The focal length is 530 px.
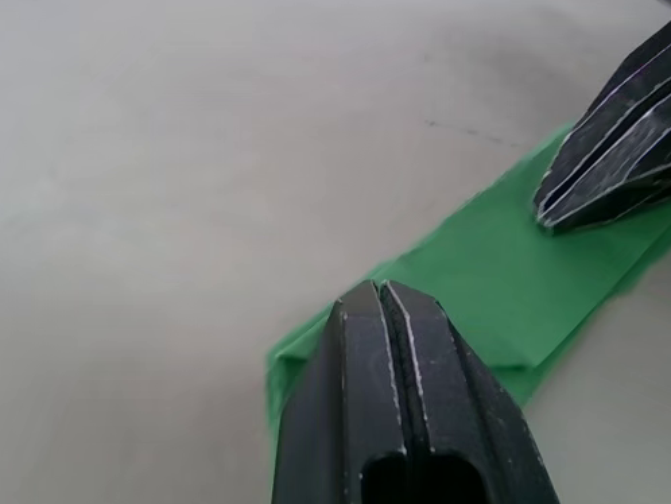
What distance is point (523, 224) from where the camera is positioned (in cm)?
12.6

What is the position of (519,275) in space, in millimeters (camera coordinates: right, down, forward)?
(39, 5, 111)

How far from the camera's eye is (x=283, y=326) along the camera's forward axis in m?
0.108

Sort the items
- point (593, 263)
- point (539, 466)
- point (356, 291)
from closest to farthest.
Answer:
point (539, 466) < point (356, 291) < point (593, 263)

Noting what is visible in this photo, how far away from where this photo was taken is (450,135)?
14.6 centimetres

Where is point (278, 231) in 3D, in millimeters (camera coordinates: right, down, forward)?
(-13, -5, 126)

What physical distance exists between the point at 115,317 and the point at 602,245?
110 millimetres

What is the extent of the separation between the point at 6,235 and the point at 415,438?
107 millimetres

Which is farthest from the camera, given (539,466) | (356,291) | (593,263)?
(593,263)

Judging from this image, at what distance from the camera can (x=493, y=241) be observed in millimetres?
121

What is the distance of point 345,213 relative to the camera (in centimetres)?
12.9

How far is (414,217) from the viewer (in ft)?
0.417

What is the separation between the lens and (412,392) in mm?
63

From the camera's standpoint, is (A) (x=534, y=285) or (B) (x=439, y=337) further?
(A) (x=534, y=285)

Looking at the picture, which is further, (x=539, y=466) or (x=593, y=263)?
(x=593, y=263)

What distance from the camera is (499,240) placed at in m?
0.122

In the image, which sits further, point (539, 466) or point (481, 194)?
point (481, 194)

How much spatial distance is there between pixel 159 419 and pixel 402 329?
0.170ft

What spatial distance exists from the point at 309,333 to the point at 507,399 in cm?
5.0

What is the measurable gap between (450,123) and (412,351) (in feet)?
0.324

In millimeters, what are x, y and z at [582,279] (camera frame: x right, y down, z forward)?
(54, 6, 115)

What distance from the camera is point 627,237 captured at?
0.126 metres

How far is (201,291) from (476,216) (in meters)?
0.066
